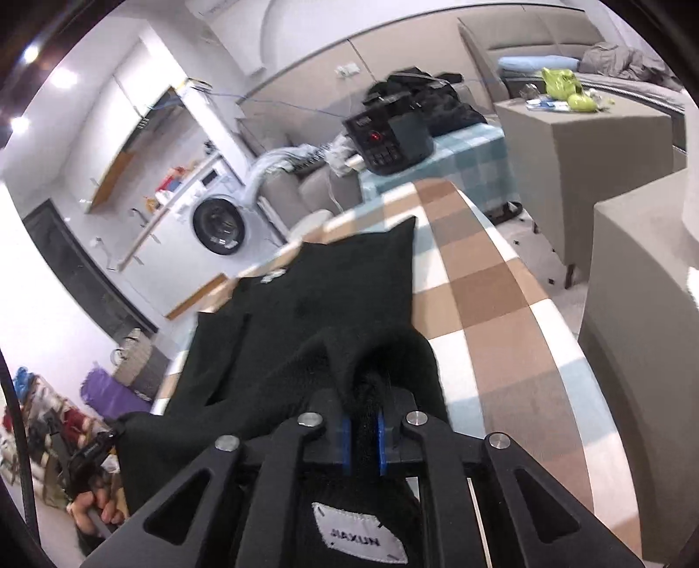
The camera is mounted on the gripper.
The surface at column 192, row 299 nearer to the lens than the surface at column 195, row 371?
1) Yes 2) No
2) No
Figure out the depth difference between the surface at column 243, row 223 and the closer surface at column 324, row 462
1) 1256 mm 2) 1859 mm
2) 1859 mm
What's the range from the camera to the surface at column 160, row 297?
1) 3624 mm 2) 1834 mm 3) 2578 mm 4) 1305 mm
3) 2578 mm
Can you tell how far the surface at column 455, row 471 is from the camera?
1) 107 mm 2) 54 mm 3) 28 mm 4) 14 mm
2) 54 mm
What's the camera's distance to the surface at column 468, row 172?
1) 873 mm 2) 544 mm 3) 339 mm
1) 873 mm
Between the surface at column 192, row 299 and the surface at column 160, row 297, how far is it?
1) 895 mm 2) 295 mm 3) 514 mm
3) 514 mm
